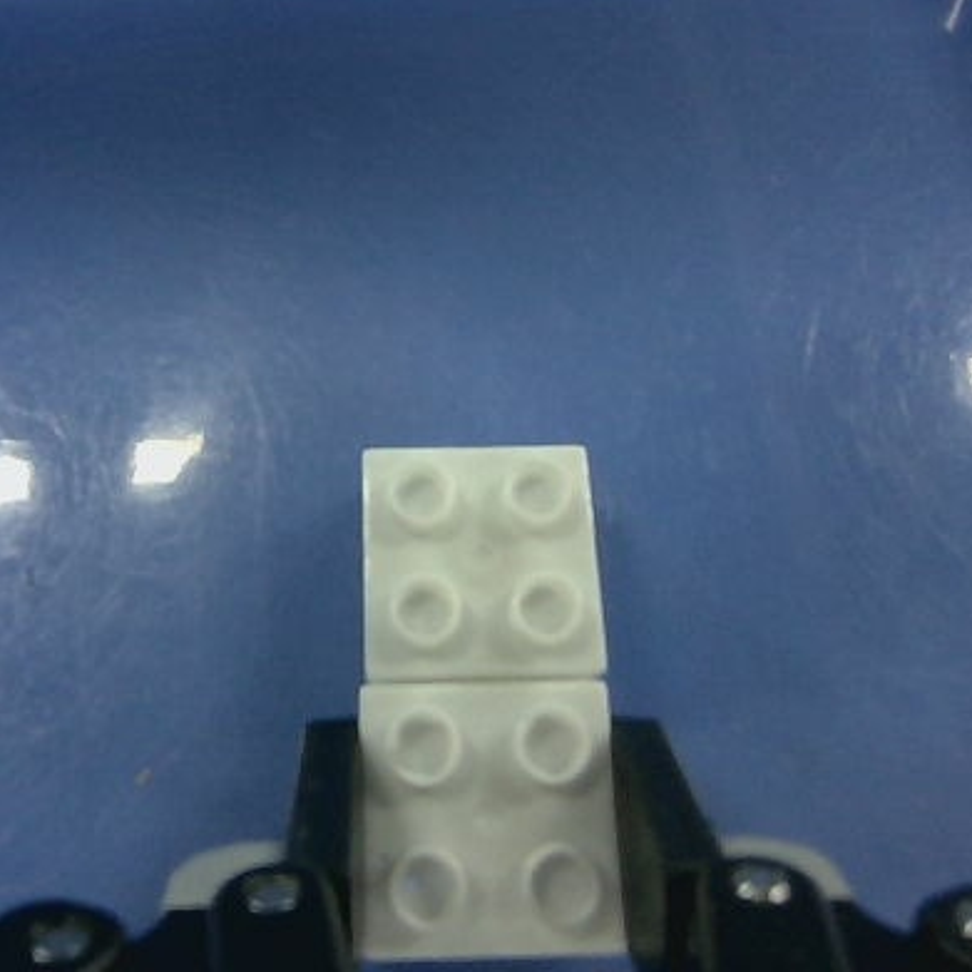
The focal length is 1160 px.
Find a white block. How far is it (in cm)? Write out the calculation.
Position in the image: (483, 587)
Endpoints: (481, 447), (486, 676)
Size in pixels = sqrt((486 - 481)^2 + (676 - 447)^2) = 229 px
Actual size ≈ 3.1 cm
Distance from the camera = focal length * actual size / size in pixels = 1160 * 3.1 / 229 = 15.7 cm
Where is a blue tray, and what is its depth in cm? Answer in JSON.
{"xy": [113, 152], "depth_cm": 20.6}
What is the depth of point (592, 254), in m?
0.20
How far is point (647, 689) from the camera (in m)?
0.17
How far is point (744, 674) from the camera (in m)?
0.17
